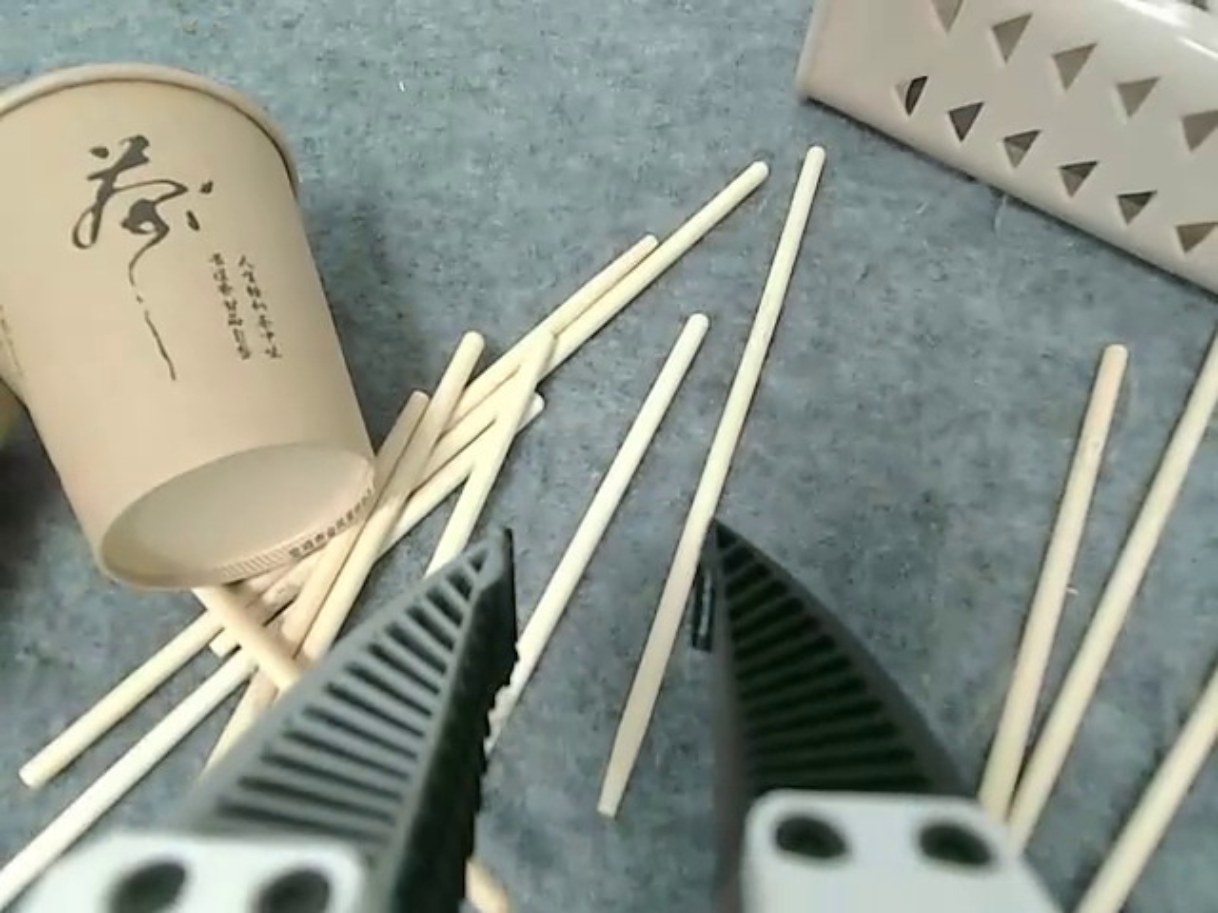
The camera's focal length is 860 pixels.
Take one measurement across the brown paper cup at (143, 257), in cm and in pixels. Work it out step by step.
Real size ≈ 10.3 cm
Endpoints: (91, 67), (233, 579)
Size in pixels = sqrt((233 - 91)^2 + (579 - 67)^2) = 531 px
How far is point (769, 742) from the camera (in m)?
0.09
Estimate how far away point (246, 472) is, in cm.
15.5
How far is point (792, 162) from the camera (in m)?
0.26
